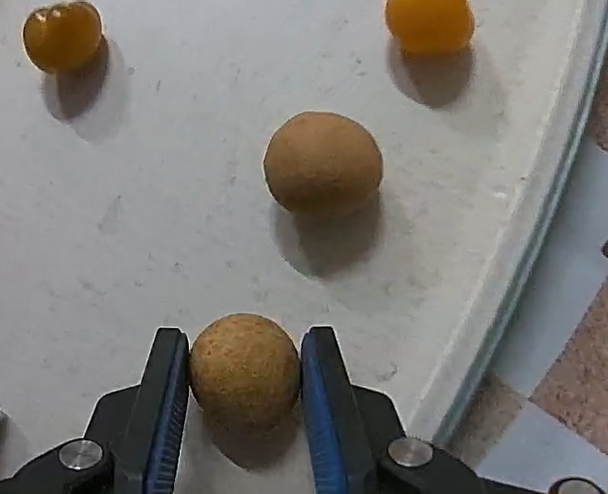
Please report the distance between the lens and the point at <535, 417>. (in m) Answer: 0.129 m.
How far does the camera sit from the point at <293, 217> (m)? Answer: 0.138 m.
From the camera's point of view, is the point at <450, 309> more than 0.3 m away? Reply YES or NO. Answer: NO.
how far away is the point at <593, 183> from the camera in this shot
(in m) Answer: 0.131 m.
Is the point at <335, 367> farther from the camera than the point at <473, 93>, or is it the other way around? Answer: The point at <473, 93>.
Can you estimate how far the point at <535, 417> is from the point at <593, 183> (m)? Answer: 0.060 m.
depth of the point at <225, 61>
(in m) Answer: 0.144 m.
